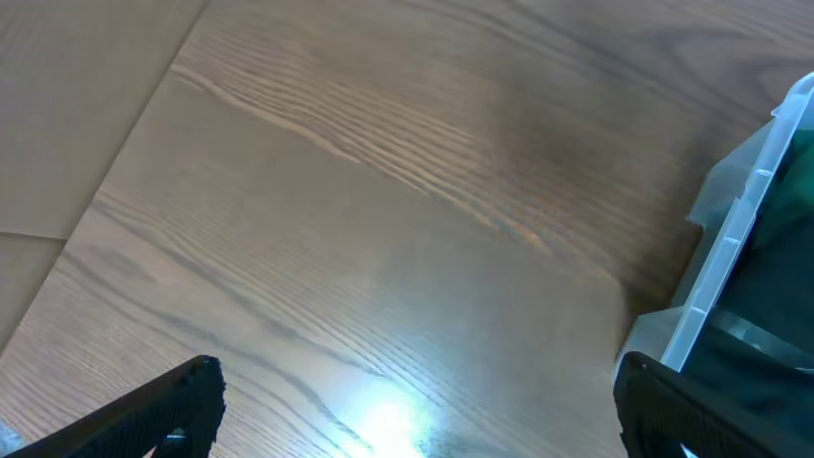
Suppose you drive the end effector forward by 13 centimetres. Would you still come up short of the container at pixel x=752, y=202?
Yes
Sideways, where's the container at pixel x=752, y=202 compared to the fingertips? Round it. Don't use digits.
Twenty-two centimetres right
